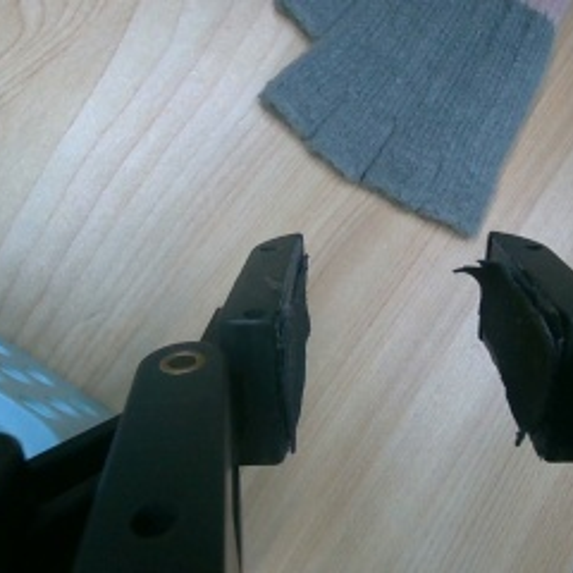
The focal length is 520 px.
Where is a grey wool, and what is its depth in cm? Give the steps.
Location: (404, 96)
Edge pixels: (316, 43), (519, 128)
Size in pixels = √((519 - 316)² + (128 - 43)²) = 220 px
True size ≈ 8.8 cm
Distance from the camera = focal length · true size / size in pixels = 520 · 8.8 / 220 = 20.8 cm
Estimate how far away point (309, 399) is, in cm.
18.0
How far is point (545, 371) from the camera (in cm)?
8.1
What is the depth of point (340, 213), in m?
0.193
